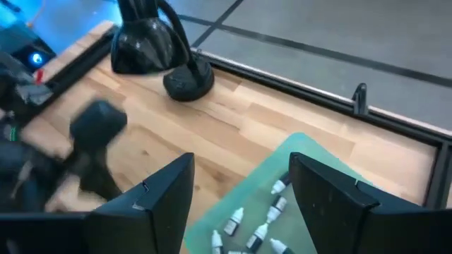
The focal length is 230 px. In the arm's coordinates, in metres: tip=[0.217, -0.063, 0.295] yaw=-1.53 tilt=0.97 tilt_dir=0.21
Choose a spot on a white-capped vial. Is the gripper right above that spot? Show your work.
White-capped vial: at (234, 221)
Going straight down, the gripper lands at: (277, 243)
Offset right in the image ~ -0.067 m
Offset up in the image ~ 0.035 m
Image right, in the arm's axes = (cos(yaw), sin(yaw)) = (cos(-1.53), sin(-1.53)) = (0.041, -0.999)
Image up, in the arm's axes = (-sin(yaw), cos(yaw)) = (0.999, 0.041)
Move = offset right * image right + offset up * image up = -0.067 * (0.041, -0.999) + 0.035 * (0.999, 0.041) = (0.032, 0.068) m
New position = tip + move = (0.217, -0.063) + (0.032, 0.068) = (0.249, 0.005) m
Length of the move = sqrt(0.032**2 + 0.068**2) = 0.075 m
Lined up (within 0.02 m)? 0.075 >= 0.02, so no
